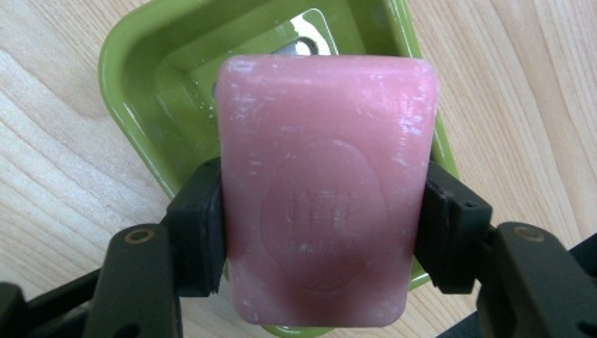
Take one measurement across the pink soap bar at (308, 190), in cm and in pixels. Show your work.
Actual span ≈ 4.7 cm
Edges: (224, 189), (421, 192)
Apparent span = √((421 − 224)² + (192 − 189)²) = 197 px
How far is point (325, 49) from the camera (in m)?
0.121
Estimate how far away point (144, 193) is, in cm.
13.2
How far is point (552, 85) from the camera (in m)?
0.143
